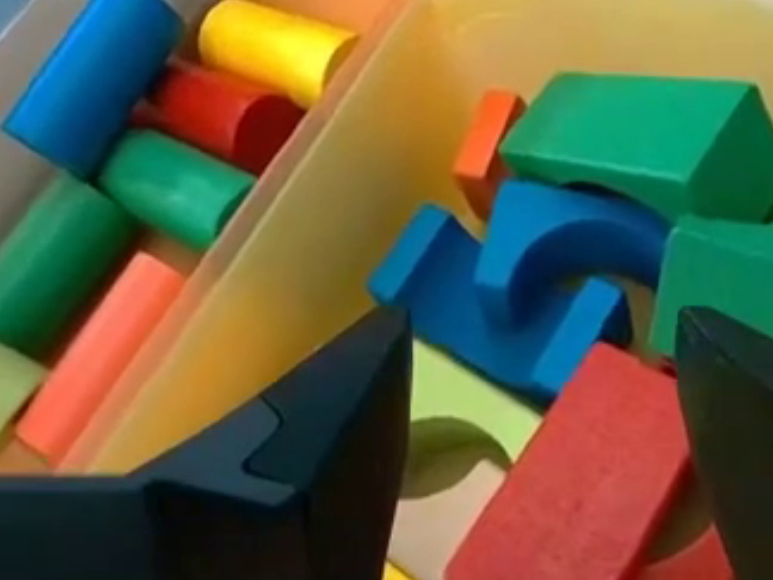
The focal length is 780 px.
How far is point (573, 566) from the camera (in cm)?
14.7
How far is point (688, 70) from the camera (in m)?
0.188
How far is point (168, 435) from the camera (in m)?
0.171
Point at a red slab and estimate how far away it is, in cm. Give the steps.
Position in the image: (547, 559)
Edges: (516, 463), (645, 542)
Apparent size = √((645 - 516)² + (542 - 463)²) = 151 px
Actual size ≈ 2.9 cm
Distance from the camera = focal length × actual size / apparent size = 780 × 2.9 / 151 = 15.0 cm
